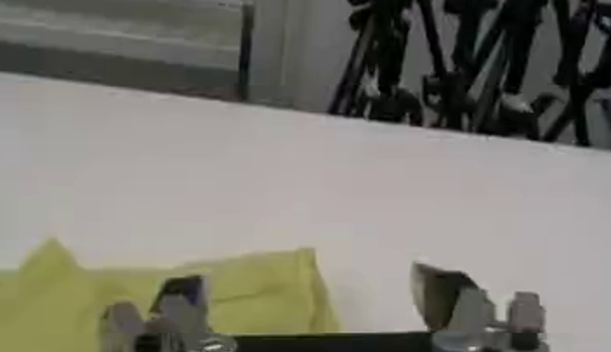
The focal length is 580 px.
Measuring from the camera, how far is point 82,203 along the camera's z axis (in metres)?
0.383

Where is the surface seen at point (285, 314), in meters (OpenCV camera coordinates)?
(-0.010, 0.071, 0.298)

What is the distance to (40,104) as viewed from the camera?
528mm

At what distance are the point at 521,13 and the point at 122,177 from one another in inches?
36.00

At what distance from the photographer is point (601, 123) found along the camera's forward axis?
1.338 meters

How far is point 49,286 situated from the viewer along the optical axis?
299 mm

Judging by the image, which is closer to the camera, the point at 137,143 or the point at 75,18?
the point at 137,143

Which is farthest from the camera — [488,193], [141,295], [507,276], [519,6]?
[519,6]

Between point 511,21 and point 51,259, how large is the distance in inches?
39.68

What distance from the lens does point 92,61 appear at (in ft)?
4.637

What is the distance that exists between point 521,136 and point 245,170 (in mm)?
932

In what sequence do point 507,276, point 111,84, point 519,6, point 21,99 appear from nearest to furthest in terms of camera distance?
point 507,276 → point 21,99 → point 519,6 → point 111,84

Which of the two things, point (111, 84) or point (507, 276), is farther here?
point (111, 84)

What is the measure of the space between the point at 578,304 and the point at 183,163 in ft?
0.959

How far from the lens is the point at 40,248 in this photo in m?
0.326

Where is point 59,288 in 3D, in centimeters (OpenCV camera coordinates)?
(-12.8, 5.9, 30.0)

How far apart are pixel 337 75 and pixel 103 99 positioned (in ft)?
3.399

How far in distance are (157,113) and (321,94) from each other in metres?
1.050

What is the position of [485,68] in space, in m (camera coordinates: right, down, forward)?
(0.356, -0.214, 1.135)

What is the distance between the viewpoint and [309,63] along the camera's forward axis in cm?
152.5

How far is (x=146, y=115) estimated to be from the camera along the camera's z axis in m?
0.529

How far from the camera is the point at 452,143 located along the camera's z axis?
0.551m
